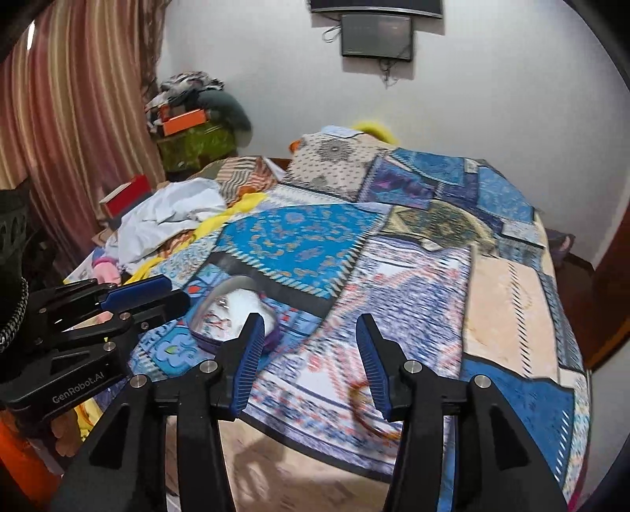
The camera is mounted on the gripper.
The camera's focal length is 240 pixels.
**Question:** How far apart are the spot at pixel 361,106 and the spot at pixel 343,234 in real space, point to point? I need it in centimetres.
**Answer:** 123.2 centimetres.

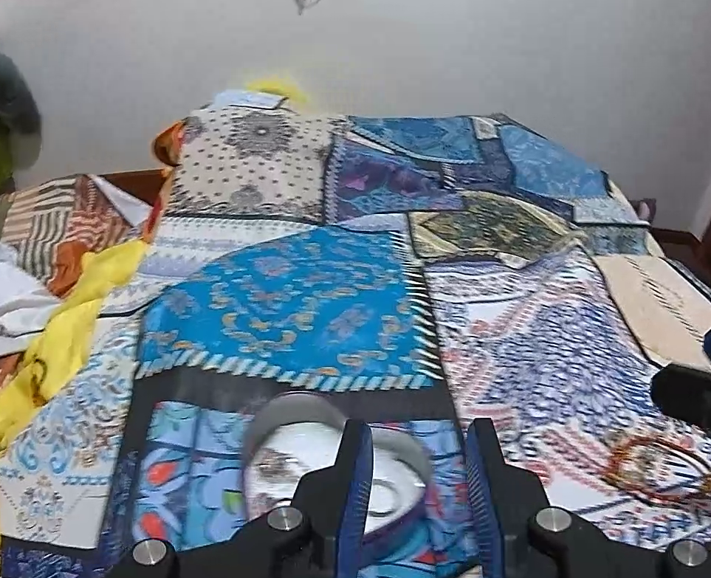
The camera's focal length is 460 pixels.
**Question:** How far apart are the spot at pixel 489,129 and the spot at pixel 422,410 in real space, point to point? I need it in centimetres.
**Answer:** 73.5 centimetres.

